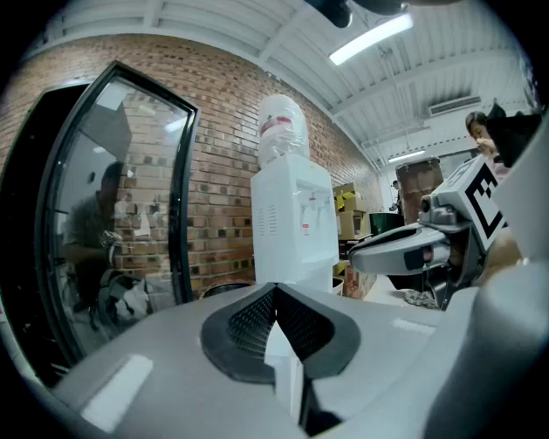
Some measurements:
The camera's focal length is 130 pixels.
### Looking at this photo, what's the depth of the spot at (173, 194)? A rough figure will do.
Maybe 320 mm.

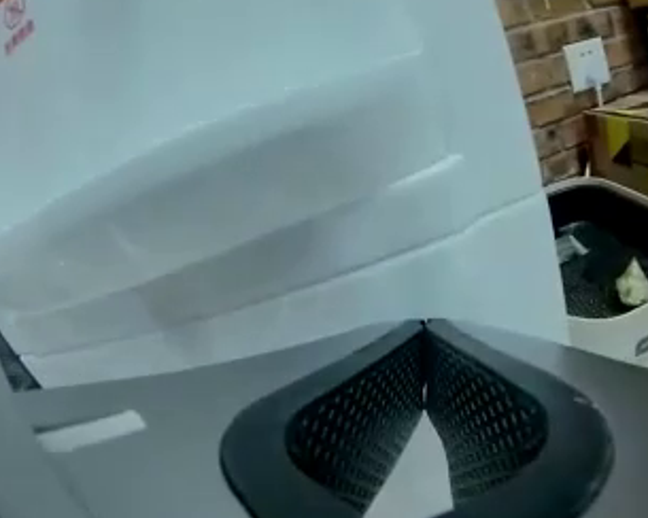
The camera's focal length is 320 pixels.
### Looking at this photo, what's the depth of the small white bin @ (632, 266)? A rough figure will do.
Maybe 251 mm.

